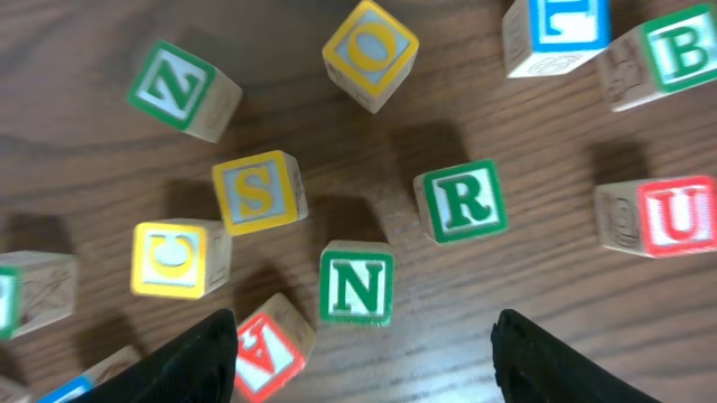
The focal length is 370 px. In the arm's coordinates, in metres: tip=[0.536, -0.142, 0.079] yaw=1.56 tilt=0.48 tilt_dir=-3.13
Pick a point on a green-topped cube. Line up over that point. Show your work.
Green-topped cube: pixel (459, 194)
Spot straight below the gripper: (360, 289)
Gap right in the image ≈ 0.040 m
Gap up in the image ≈ 0.038 m
Image right, in the arm's axes = (cos(yaw), sin(yaw)) = (cos(1.56), sin(1.56)) = (0.011, 1.000)
Image up, in the arm's axes = (-sin(yaw), cos(yaw)) = (-1.000, 0.011)
Move = gap right × image right + gap up × image up = 0.040 × (0.011, 1.000) + 0.038 × (-1.000, 0.011) = (-0.038, 0.040) m
Target = tip + move = (0.536, -0.142) + (-0.038, 0.040) = (0.498, -0.102) m
Length of the move = √((-0.038)² + 0.040²) = 0.055 m
Lined up to begin with (within 0.02 m)? 0.055 ≥ 0.02, so no
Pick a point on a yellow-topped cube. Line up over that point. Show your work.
Yellow-topped cube: pixel (372, 46)
Spot straight below the gripper: (360, 289)
Gap right in the image ≈ 0.004 m
Gap up in the image ≈ 0.097 m
Image right, in the arm's axes = (cos(yaw), sin(yaw)) = (cos(1.56), sin(1.56)) = (0.011, 1.000)
Image up, in the arm's axes = (-sin(yaw), cos(yaw)) = (-1.000, 0.011)
Move = gap right × image right + gap up × image up = 0.004 × (0.011, 1.000) + 0.097 × (-1.000, 0.011) = (-0.097, 0.005) m
Target = tip + move = (0.536, -0.142) + (-0.097, 0.005) = (0.439, -0.137) m
Length of the move = √((-0.097)² + 0.005²) = 0.097 m
Lined up to begin with (within 0.02 m)? 0.097 ≥ 0.02, so no
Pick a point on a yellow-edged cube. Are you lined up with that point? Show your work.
Yellow-edged cube: pixel (258, 179)
Spot straight below the gripper: (360, 289)
Gap right in the image ≈ -0.041 m
Gap up in the image ≈ 0.044 m
Image right, in the arm's axes = (cos(yaw), sin(yaw)) = (cos(1.56), sin(1.56)) = (0.011, 1.000)
Image up, in the arm's axes = (-sin(yaw), cos(yaw)) = (-1.000, 0.011)
Move = gap right × image right + gap up × image up = -0.041 × (0.011, 1.000) + 0.044 × (-1.000, 0.011) = (-0.044, -0.041) m
Target = tip + move = (0.536, -0.142) + (-0.044, -0.041) = (0.492, -0.183) m
Length of the move = √((-0.044)² + (-0.041)²) = 0.060 m
Lined up (within 0.02 m)? 0.060 ≥ 0.02, so no
